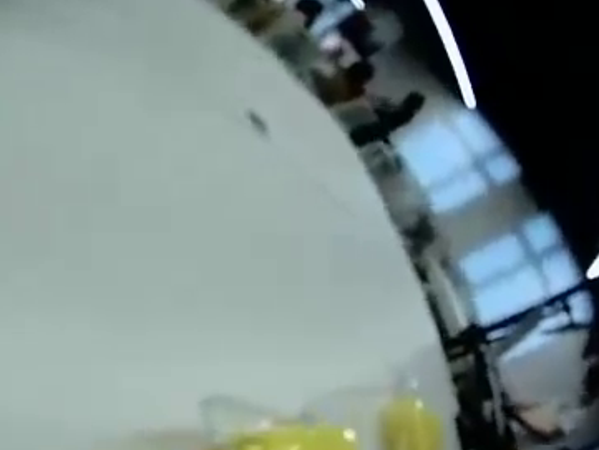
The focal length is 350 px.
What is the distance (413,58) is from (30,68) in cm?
615.1

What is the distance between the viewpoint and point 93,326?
0.115 m

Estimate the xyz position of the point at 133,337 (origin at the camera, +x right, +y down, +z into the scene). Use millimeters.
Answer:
(-69, 46, 128)

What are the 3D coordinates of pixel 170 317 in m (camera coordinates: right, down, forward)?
(-0.061, 0.043, 0.152)

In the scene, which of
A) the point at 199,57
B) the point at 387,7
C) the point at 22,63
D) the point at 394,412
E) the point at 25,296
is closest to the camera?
the point at 25,296

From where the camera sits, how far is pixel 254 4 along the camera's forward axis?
2.443 metres

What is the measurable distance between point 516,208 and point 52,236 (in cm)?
481.6

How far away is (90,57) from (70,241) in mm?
167

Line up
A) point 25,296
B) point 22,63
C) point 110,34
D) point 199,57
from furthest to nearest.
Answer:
point 199,57
point 110,34
point 22,63
point 25,296

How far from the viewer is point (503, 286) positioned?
12.161 ft

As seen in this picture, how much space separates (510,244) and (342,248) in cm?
428.2

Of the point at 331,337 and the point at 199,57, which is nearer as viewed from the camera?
the point at 331,337

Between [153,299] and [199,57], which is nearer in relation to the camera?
[153,299]

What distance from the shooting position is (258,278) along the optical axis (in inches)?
9.31

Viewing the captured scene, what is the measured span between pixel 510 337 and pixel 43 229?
3.620 feet

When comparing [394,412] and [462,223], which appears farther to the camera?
[462,223]

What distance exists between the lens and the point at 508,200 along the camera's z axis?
4.000 meters

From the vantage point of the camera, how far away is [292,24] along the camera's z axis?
222.2 cm

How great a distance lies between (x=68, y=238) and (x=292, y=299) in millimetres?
175

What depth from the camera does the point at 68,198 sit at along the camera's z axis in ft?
0.442

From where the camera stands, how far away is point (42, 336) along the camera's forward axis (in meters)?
0.094

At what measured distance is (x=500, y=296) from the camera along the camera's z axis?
3686mm

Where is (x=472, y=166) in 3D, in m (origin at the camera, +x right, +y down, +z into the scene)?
(2.389, -0.882, 4.368)
